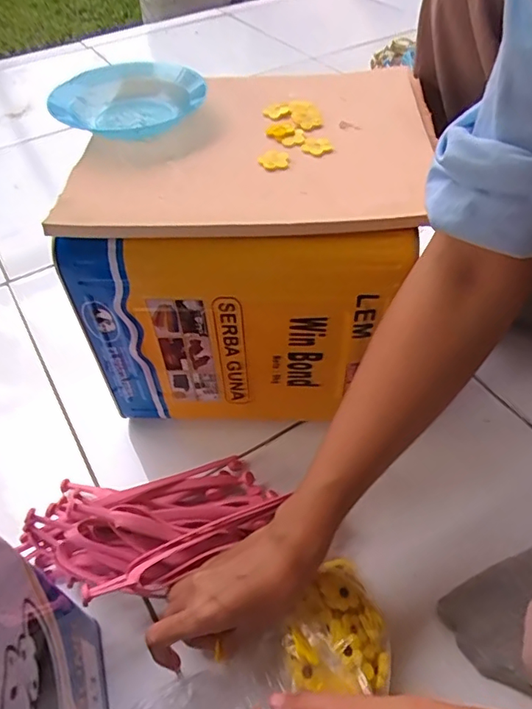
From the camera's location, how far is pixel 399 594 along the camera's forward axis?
423 mm

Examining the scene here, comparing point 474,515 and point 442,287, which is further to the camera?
point 474,515

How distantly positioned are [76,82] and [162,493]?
36.0cm

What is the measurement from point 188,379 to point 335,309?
155mm

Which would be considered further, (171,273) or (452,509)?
(452,509)

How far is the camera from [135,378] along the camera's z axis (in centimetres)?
46.2

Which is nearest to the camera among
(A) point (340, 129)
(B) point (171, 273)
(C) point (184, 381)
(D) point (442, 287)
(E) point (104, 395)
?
(D) point (442, 287)

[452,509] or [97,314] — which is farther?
[452,509]

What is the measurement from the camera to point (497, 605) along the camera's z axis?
0.391m

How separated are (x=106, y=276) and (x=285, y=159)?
16.0 cm

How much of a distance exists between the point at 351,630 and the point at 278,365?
0.207 meters

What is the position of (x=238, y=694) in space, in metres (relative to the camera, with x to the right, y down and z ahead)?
(-0.020, 0.246, 0.369)

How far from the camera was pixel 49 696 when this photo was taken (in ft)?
0.926

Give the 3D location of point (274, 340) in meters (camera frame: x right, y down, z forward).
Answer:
(0.007, -0.012, 0.415)

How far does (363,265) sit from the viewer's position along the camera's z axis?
1.171 ft

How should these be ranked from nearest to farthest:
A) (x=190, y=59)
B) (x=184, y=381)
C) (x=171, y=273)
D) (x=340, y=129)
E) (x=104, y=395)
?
(x=171, y=273)
(x=340, y=129)
(x=184, y=381)
(x=104, y=395)
(x=190, y=59)

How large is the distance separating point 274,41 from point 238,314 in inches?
55.49

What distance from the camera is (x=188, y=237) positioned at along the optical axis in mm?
346

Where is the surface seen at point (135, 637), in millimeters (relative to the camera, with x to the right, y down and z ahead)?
(-103, 224, 404)

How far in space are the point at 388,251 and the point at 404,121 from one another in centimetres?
14.2

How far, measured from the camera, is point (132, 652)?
1.306 feet

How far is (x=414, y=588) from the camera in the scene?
428mm

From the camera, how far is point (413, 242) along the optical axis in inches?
13.73
